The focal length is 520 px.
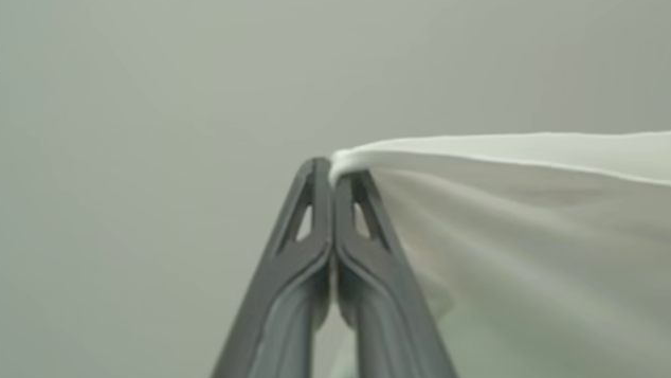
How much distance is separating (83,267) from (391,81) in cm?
41.3

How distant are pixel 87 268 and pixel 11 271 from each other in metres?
0.09

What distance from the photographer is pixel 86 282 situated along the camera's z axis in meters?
0.59

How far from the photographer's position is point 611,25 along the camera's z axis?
0.61 m

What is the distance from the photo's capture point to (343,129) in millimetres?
597

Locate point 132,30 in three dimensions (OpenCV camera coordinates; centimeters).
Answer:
(-23.2, -18.3, 57.0)

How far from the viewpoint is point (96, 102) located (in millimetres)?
573

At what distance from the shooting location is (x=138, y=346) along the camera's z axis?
59.5cm

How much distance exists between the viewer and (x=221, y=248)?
597 mm

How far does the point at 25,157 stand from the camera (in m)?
0.57

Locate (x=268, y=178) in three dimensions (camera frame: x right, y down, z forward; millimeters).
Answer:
(-77, -13, 596)

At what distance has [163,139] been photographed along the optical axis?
0.58 metres

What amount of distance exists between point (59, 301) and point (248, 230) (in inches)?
8.99

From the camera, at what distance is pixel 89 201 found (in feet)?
1.91

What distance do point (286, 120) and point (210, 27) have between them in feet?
0.46

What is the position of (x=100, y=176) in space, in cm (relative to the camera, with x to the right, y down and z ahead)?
(-26.8, -1.5, 58.0)

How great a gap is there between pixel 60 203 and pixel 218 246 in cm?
18.6

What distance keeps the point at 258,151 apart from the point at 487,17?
0.31m
